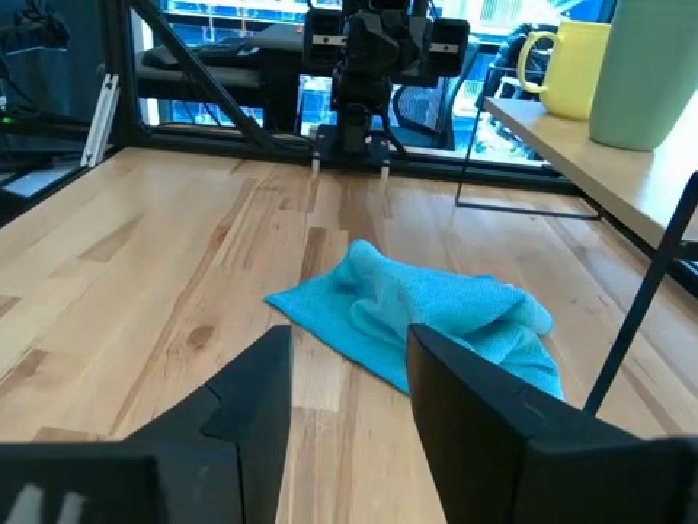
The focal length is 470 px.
the blue cloth located at (355,306) depth along approach from the fingertips: 0.249m
the green cup located at (669,34) left or right of hand: Right
the green cup located at (669,34) approach depth from fingertips: 0.289m
the green cup located at (669,34) offset above or below gripper aim (wrist camera): Up: 0.094m
